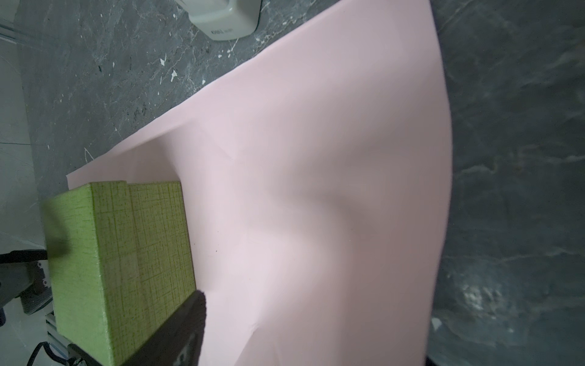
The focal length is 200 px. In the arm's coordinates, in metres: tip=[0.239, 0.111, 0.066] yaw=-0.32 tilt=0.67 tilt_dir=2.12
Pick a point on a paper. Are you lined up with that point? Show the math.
Paper: at (305, 150)
Spot straight below the gripper: (319, 256)
Error right in the picture ≈ -0.010 m
Error up in the picture ≈ 0.069 m
Picture right, in the arm's axes = (cos(yaw), sin(yaw)) = (cos(-0.32), sin(-0.32)) = (0.949, -0.315)
Picture up, in the arm's axes = (-sin(yaw), cos(yaw)) = (0.315, 0.949)
Move = error right × picture right + error up × picture up = -0.010 × (0.949, -0.315) + 0.069 × (0.315, 0.949) = (0.012, 0.069) m
New position = tip + move = (0.239, 0.111) + (0.012, 0.069) = (0.251, 0.180) m
Length of the move = √(0.012² + 0.069²) = 0.070 m
Lined up (within 0.02 m)? 0.070 ≥ 0.02, so no
